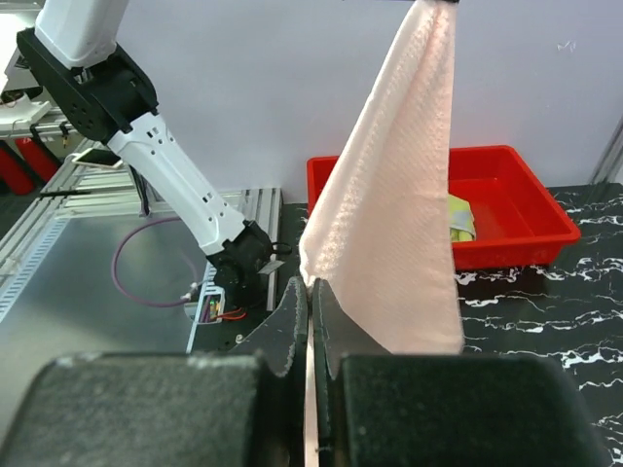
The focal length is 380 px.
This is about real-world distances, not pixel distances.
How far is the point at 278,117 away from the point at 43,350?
57.2 cm

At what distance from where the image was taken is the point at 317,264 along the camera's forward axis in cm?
16.6

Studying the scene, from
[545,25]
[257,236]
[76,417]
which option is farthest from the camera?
[545,25]

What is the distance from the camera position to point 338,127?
771mm

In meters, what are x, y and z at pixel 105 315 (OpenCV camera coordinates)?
(-0.353, 0.131, 0.637)

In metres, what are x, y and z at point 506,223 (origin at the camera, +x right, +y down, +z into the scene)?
(0.371, -0.028, 0.735)

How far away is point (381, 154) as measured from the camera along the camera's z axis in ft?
0.69

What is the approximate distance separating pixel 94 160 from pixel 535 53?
1.05 metres

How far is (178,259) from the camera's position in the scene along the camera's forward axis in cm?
72.6

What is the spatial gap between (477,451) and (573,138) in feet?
3.14

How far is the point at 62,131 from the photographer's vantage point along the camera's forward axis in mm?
1177

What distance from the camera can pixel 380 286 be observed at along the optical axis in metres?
0.21

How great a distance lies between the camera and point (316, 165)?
80.0cm

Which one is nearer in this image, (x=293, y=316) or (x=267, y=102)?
(x=293, y=316)

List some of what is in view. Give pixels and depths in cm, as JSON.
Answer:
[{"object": "red tray", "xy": [516, 209], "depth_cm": 75.5}, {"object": "towel", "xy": [389, 243], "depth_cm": 21.0}]

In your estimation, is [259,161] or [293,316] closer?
[293,316]

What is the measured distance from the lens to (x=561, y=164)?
0.84m

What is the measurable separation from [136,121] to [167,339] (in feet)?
1.08
